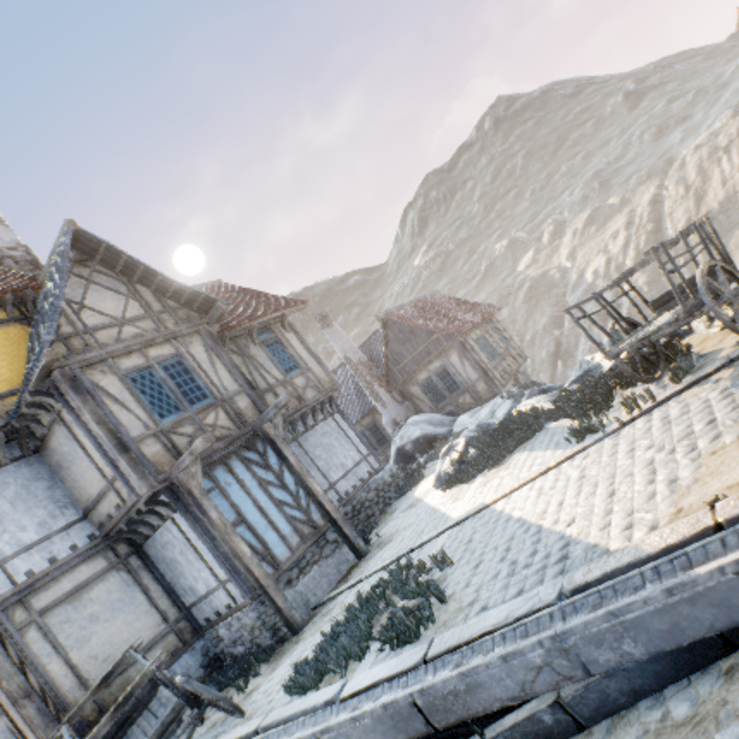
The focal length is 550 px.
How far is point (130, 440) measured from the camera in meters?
11.0

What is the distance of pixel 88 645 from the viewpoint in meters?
10.4

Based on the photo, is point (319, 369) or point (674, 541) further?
point (319, 369)

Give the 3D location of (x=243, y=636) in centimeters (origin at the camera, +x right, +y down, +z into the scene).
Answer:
(-258, 551, 1111)

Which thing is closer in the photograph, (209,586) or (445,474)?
(209,586)

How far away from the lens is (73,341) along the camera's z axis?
11.5m

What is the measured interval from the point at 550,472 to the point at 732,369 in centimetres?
286

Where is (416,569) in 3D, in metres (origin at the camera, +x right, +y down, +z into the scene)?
(0.71, 3.02, 8.15)

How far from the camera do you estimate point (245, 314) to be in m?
17.1

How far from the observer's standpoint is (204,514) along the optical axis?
10.9 m

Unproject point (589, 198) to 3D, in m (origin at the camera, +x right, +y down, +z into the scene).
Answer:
(28.12, -21.51, 70.98)

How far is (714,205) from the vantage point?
4553 cm

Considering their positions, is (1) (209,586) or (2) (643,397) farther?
(1) (209,586)

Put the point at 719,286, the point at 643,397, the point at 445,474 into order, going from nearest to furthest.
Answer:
1. the point at 719,286
2. the point at 643,397
3. the point at 445,474

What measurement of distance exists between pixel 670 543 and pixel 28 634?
1085 cm

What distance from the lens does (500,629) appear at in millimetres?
4941

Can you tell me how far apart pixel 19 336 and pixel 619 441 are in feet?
41.9

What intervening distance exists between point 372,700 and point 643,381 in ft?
20.4

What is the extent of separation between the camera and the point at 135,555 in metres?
12.1

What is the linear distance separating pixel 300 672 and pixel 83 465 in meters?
6.56

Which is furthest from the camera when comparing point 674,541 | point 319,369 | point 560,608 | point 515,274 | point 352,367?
point 515,274

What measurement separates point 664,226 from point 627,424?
5155 centimetres

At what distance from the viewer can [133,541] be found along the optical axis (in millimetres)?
12234
